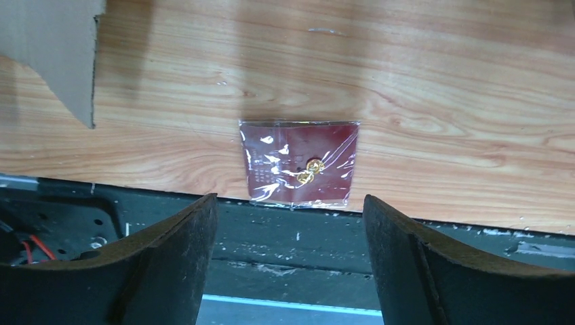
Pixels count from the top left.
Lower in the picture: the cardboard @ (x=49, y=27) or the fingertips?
The fingertips are lower in the picture.
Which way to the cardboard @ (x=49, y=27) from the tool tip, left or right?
I'm going with left.
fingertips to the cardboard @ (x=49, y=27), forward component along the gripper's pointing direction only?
5.0cm in the pointing direction.
